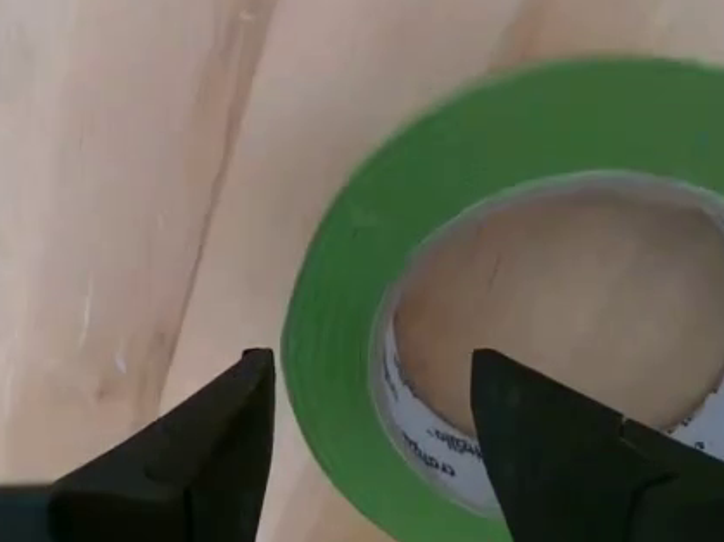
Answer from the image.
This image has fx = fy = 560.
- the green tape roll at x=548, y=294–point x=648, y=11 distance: 6.3 cm.
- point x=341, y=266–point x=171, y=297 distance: 6.1 cm.
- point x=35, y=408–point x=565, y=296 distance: 16.2 cm.
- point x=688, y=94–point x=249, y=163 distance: 9.0 cm.
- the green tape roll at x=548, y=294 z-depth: 13.8 cm.
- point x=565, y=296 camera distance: 13.8 cm.
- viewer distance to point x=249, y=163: 13.4 cm.
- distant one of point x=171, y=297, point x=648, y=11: Point x=171, y=297.
